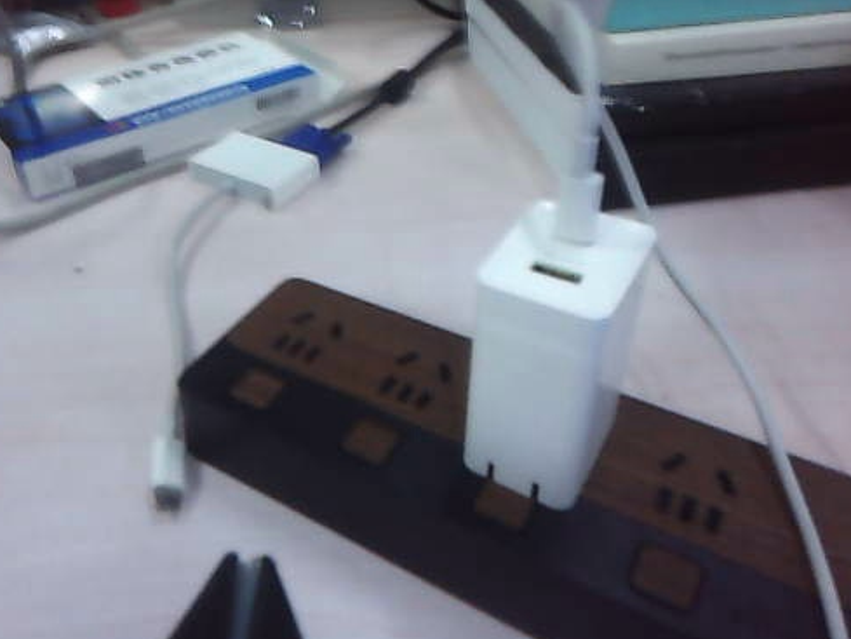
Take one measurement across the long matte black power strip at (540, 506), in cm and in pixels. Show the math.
True span ≈ 18.7 cm
Endpoints: (181, 378), (820, 606)
Span in pixels = √((820 − 181)² + (606 − 378)²) = 678 px
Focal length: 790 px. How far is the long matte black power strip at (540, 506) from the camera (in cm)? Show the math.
Depth = focal length × true span ÷ span in pixels = 790 × 18.7 ÷ 678 = 21.8 cm
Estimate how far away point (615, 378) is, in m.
0.21
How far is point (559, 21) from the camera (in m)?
0.42
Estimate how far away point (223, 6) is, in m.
0.63
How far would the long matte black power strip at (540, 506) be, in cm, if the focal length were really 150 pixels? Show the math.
Depth = focal length × true span ÷ span in pixels = 150 × 18.7 ÷ 678 = 4.1 cm
